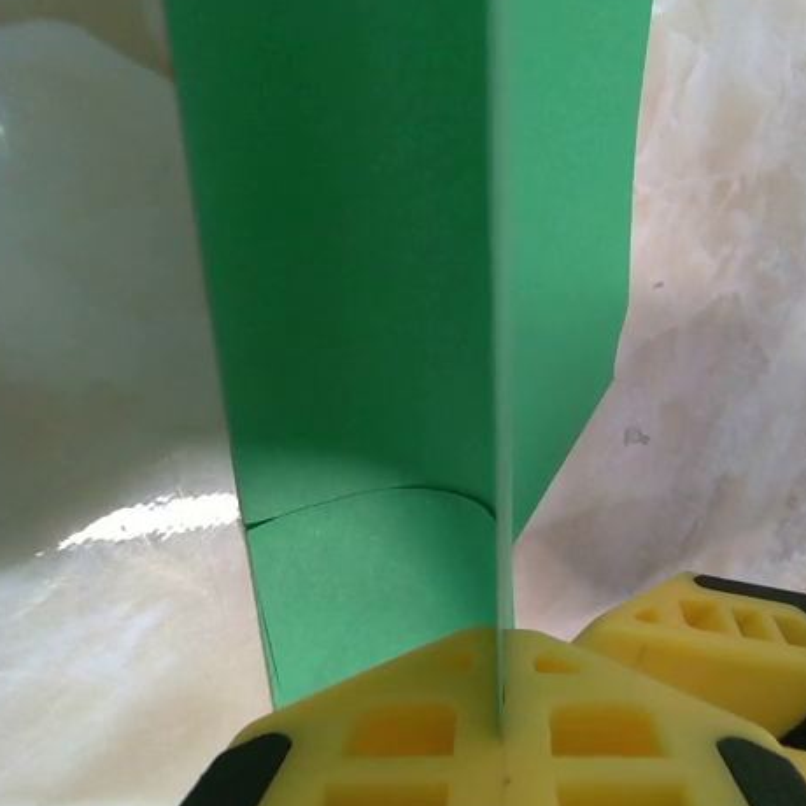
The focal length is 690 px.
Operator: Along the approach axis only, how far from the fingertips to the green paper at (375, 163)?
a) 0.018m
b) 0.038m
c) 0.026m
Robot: b
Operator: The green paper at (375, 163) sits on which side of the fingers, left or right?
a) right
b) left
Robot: b
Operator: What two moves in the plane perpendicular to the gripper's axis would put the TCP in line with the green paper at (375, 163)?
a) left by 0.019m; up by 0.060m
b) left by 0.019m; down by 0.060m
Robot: a
